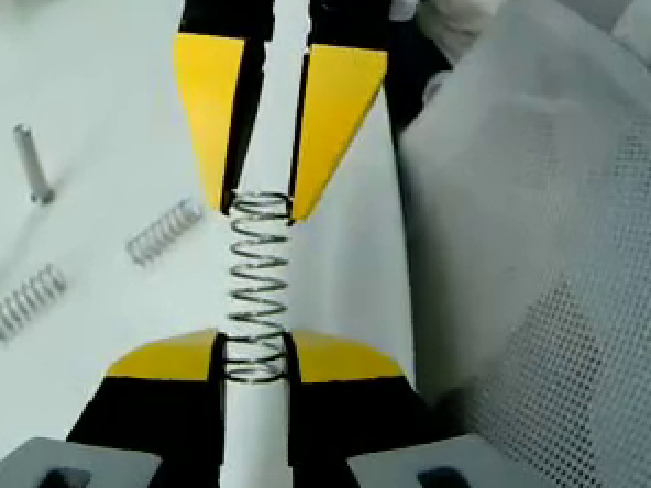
Point (498,152) has a depth from the camera of 27.0 cm.
The estimated depth of point (23,256) from the camera is 23.5 cm.
Depth-wise, of point (390,190) and point (302,126), the nearer is point (302,126).
In camera coordinates, point (568,157) has a depth of 22.8 cm.
Point (330,86) appears at a camera distance of 11.3 cm.
